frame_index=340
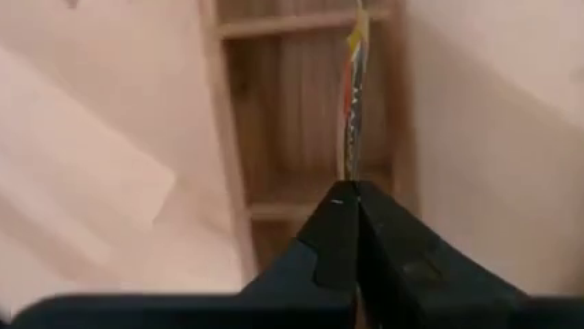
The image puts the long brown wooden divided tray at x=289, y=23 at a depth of 19.4 cm.
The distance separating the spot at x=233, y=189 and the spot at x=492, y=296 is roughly 14.8 cm.
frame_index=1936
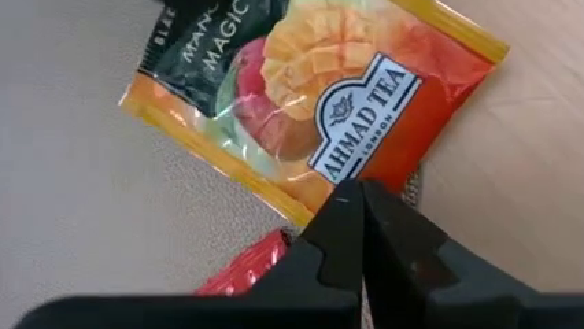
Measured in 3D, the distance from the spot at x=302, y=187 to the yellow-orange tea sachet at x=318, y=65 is 3.1 cm.
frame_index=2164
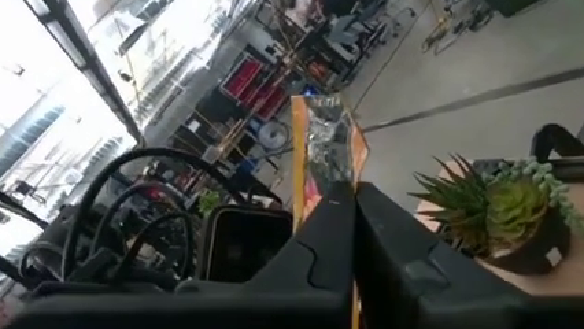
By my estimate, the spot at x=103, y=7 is 418.2 cm from the camera.
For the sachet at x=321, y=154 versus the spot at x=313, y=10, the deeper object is the spot at x=313, y=10.
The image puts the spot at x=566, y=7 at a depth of 288.0 cm.
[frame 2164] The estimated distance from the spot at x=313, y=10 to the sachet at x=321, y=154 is 496.8 cm.
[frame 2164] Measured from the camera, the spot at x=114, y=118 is 469.0 cm away.
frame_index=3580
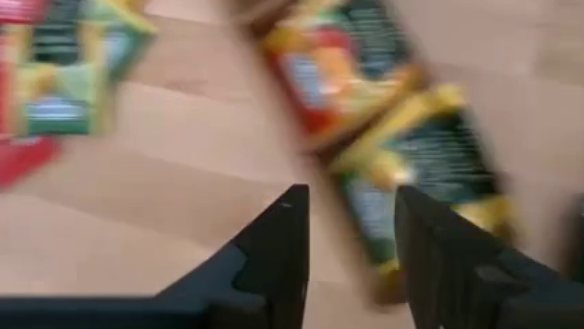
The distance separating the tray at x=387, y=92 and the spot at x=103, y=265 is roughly 21.9 cm.
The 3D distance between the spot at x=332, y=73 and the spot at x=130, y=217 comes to 16.8 cm.
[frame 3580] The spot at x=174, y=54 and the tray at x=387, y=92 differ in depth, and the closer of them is the tray at x=387, y=92.
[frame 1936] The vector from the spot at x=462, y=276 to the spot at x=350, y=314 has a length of 3.3 cm.
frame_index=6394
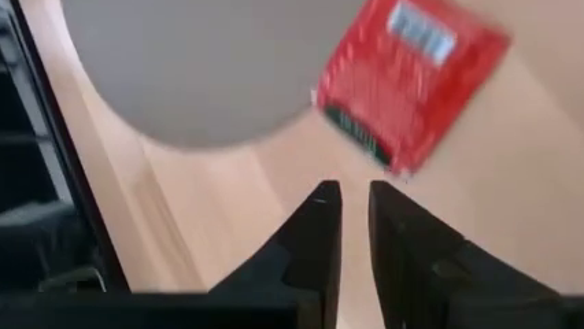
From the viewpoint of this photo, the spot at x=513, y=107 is 16.4 cm away.
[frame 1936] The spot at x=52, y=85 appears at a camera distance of 17.3 cm.
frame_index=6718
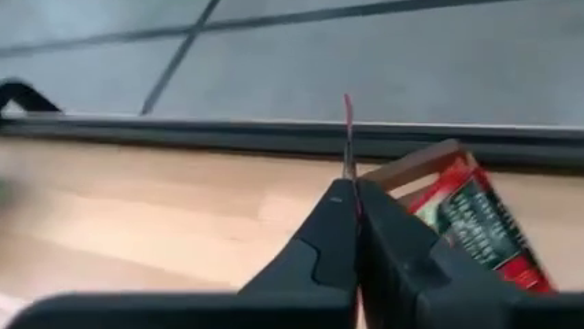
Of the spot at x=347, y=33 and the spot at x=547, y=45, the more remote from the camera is the spot at x=347, y=33.
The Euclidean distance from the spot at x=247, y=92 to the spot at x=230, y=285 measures 162.2 cm.
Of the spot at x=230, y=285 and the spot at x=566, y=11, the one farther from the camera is the spot at x=566, y=11.
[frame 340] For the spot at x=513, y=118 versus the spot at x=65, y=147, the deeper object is the spot at x=65, y=147.
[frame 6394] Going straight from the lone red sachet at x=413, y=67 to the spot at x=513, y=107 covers 4.4 cm.
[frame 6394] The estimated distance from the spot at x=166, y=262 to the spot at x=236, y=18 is 17.9 cm.
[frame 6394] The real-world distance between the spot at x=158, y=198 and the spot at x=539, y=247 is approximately 25.0 cm.
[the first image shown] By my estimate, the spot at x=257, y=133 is 21.1 cm from the camera.
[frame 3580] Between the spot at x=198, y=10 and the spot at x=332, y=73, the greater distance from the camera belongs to the spot at x=198, y=10.
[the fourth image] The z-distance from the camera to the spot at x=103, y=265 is 30.6 cm.
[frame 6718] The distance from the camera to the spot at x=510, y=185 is 25.8 cm.
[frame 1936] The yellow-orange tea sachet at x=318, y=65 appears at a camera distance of 10.6 cm.
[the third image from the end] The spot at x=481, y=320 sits 6.4 cm from the camera.
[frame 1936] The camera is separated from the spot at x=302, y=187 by 11.5 cm.
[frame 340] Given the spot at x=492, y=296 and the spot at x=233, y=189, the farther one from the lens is the spot at x=233, y=189.
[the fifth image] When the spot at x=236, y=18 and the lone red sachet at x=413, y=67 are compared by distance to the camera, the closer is the lone red sachet at x=413, y=67.
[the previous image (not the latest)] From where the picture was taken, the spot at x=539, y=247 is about 16.3 cm away.
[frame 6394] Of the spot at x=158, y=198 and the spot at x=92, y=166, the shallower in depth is the spot at x=158, y=198.
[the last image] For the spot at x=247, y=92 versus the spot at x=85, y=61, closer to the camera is the spot at x=247, y=92.
